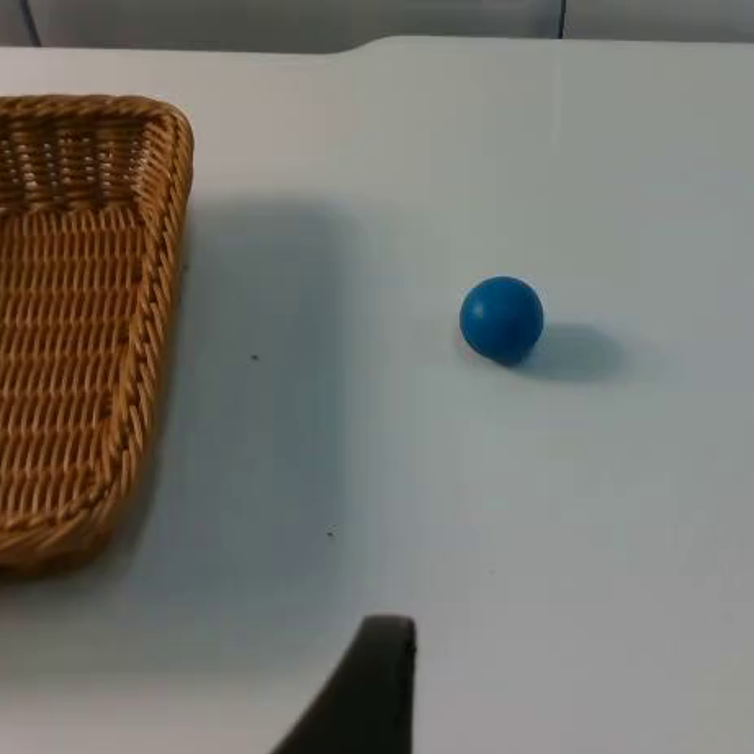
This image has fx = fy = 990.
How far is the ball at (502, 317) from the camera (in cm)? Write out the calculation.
Actual size ≈ 4.3 cm
Edges: (482, 357), (521, 281)
Apparent size = √((521 - 482)² + (357 - 281)²) = 85 px
Distance = focal length · actual size / apparent size = 990 · 4.3 / 85 = 50.1 cm
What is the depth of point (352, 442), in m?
0.493
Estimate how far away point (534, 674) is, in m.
0.415
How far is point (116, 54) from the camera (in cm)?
71.7
